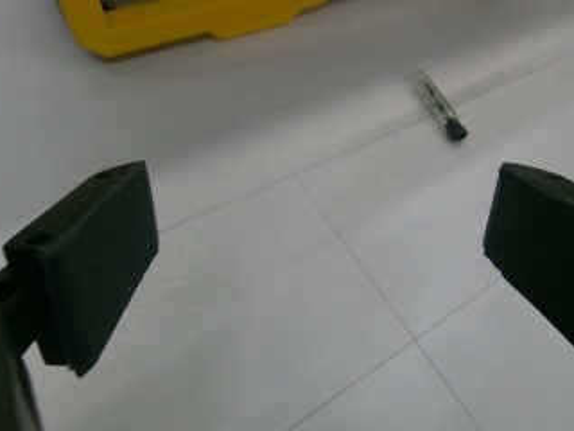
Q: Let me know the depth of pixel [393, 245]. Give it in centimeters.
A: about 17.8 cm
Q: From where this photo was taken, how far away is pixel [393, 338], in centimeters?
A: about 15.7 cm
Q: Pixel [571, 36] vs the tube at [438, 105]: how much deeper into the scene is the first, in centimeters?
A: about 5.9 cm
